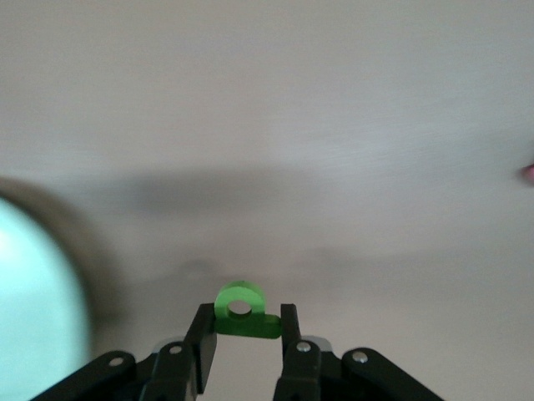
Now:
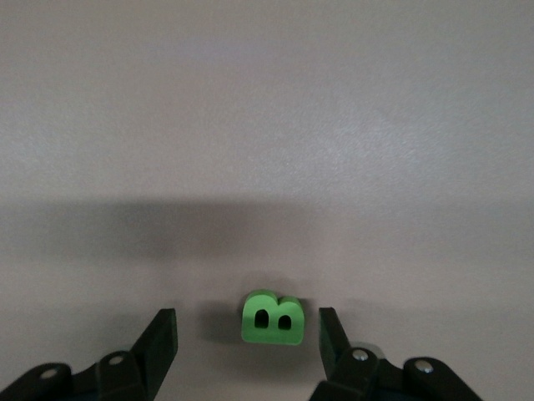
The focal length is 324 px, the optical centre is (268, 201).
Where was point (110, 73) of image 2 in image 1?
[310, 324]
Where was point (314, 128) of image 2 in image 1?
[458, 346]
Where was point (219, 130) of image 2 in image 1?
[390, 354]
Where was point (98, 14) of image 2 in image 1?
[297, 285]
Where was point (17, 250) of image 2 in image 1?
out of view
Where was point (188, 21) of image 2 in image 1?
[363, 282]
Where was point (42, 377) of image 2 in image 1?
on the gripper
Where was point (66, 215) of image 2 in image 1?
out of view
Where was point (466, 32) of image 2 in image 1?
out of view
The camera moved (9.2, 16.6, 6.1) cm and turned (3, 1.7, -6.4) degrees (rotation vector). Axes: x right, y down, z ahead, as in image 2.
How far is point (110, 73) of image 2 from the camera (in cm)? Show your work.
Match in image 1: (310, 324)
Lens distortion: small
Corrected for the turn = (310, 324) rotated by (-3, -1.7, 6.4) degrees = (286, 347)
Disparity in y = 347 − 73 = 274 px
Pixels from centre = 347 − 201 = 146 px
Depth = (focal length × move down − pixels from centre × move ahead) ÷ disparity = (324 × 16.6 − 146 × 6.1) ÷ 274 = (5378.4 − 890.6) ÷ 274 = 4487.8 ÷ 274 = 16.4 cm
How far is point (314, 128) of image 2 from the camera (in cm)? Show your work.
Match in image 1: (458, 346)
Lens distortion: small
Corrected for the turn = (458, 346) rotated by (-3, -1.7, 6.4) degrees = (432, 384)
Disparity in y = 384 − 128 = 256 px
Pixels from centre = 384 − 201 = 183 px
Depth = (focal length × move down − pixels from centre × move ahead) ÷ disparity = (324 × 16.6 − 183 × 6.1) ÷ 256 = (5378.4 − 1116.3) ÷ 256 = 4262.1 ÷ 256 = 16.6 cm
